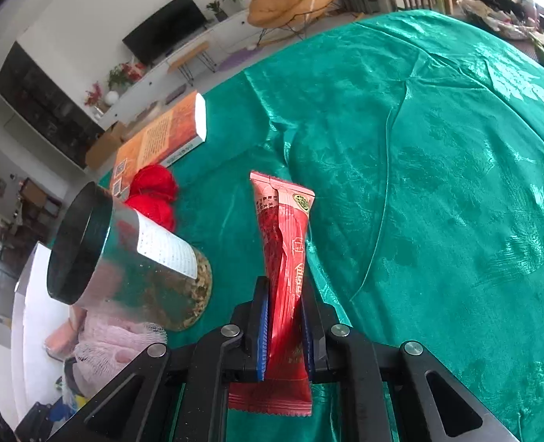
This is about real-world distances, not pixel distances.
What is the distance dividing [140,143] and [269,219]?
1.195 feet

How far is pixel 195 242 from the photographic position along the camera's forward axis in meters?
0.221

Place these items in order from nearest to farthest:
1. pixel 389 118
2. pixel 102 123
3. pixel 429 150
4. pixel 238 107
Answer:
pixel 429 150
pixel 389 118
pixel 238 107
pixel 102 123

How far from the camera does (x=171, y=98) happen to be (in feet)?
7.032

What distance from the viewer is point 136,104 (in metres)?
2.230

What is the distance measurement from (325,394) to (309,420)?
0.022m

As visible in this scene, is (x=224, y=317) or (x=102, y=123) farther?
(x=102, y=123)

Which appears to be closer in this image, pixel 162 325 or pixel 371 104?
pixel 162 325

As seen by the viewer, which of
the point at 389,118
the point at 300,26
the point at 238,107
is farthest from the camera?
the point at 300,26

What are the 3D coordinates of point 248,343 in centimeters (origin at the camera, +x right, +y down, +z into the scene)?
(-0.8, 4.1, 7.2)

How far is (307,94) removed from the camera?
25.8cm

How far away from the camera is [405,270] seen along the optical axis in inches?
5.12

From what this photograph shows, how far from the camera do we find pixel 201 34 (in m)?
1.816

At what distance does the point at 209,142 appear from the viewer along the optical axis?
294 mm

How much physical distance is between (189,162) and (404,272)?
0.274 metres

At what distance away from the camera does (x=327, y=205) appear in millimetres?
174

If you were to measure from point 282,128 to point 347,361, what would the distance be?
0.749 feet

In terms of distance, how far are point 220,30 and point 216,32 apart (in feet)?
0.140

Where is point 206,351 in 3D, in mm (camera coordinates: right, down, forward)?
(-21, 40, 65)

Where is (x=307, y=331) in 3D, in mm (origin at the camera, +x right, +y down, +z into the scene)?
(12, 39, 77)

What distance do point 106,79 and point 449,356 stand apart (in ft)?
10.759

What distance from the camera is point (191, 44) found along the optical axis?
6.116ft

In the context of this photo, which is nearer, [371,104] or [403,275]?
[403,275]
